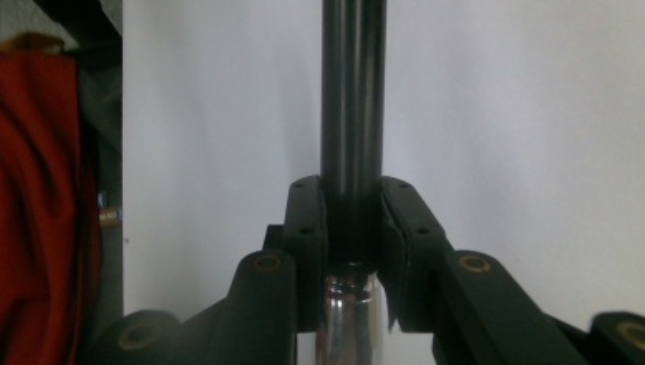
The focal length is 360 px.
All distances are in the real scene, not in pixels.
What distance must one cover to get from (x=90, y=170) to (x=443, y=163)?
247 mm

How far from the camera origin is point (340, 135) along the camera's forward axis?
0.079 meters

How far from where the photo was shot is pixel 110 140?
269mm

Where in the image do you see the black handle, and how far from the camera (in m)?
(352,85), 0.077 m

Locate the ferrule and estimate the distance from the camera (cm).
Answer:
[342, 326], 8.5 cm

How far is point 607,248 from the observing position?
6.60 inches

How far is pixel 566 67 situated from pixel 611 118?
3.3 centimetres

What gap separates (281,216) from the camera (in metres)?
0.183

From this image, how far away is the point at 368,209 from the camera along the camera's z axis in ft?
0.272

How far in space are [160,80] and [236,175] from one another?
0.073 meters

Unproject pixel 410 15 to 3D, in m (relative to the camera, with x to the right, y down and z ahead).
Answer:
(0.048, -0.091, 0.196)

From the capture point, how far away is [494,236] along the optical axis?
17.3cm

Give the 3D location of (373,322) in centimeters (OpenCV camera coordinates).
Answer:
(1.2, 3.3, 8.5)

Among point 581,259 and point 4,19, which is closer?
point 581,259

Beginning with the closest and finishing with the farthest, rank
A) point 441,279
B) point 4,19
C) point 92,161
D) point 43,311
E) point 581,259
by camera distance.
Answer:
point 441,279 < point 581,259 < point 43,311 < point 92,161 < point 4,19

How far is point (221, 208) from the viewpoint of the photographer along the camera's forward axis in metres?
0.187

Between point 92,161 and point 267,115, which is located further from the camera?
point 92,161

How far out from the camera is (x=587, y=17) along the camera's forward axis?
0.614 ft

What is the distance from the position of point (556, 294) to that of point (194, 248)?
175mm
